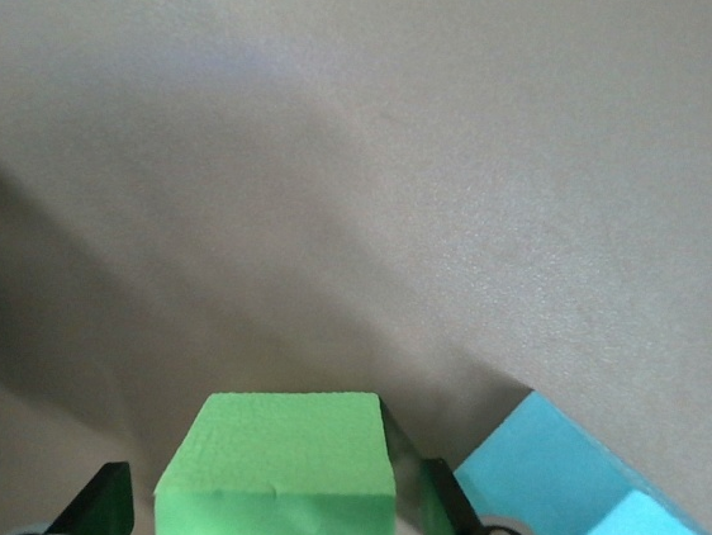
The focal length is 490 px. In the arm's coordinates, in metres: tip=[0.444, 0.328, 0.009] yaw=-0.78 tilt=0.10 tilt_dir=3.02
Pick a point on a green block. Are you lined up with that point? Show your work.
Green block: at (274, 495)
Where the gripper would land: (277, 467)
Error right in the picture ≈ 0.005 m
Error up in the picture ≈ 0.018 m, ignoring height (the point only appears below the landing spot because of the viewpoint)
Picture right, in the arm's axes = (cos(yaw), sin(yaw)) = (cos(-0.78), sin(-0.78)) = (0.711, -0.703)
Picture up, in the arm's axes = (-sin(yaw), cos(yaw)) = (0.703, 0.711)
Move = error right × picture right + error up × picture up = 0.005 × (0.711, -0.703) + 0.018 × (0.703, 0.711) = (0.016, 0.009) m
Target = tip + move = (0.444, 0.328) + (0.016, 0.009) = (0.460, 0.337) m
Length of the move = √(0.016² + 0.009²) = 0.018 m
Lined up (within 0.02 m)? 0.018 < 0.02, so yes
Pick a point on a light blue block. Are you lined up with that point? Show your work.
Light blue block: at (541, 473)
Where the gripper would land: (277, 467)
Error right in the picture ≈ 0.078 m
Error up in the picture ≈ 0.011 m
Picture right, in the arm's axes = (cos(yaw), sin(yaw)) = (cos(-0.78), sin(-0.78)) = (0.711, -0.703)
Picture up, in the arm's axes = (-sin(yaw), cos(yaw)) = (0.703, 0.711)
Move = error right × picture right + error up × picture up = 0.078 × (0.711, -0.703) + 0.011 × (0.703, 0.711) = (0.063, -0.047) m
Target = tip + move = (0.444, 0.328) + (0.063, -0.047) = (0.507, 0.281) m
Length of the move = √(0.063² + (-0.047)²) = 0.079 m
Lined up (within 0.02 m)? 0.079 ≥ 0.02, so no
